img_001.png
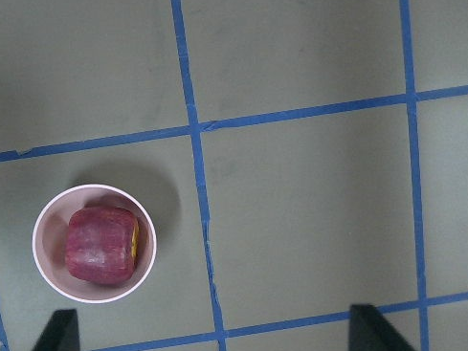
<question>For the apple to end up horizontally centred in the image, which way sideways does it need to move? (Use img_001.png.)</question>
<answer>Right.</answer>
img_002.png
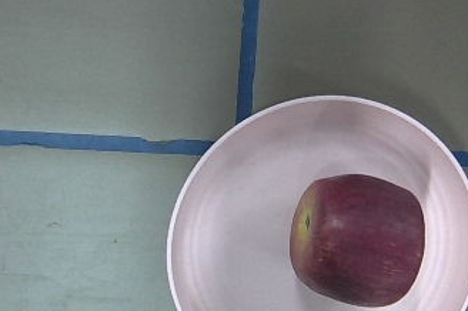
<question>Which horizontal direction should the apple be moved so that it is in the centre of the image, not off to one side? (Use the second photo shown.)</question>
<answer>Left.</answer>
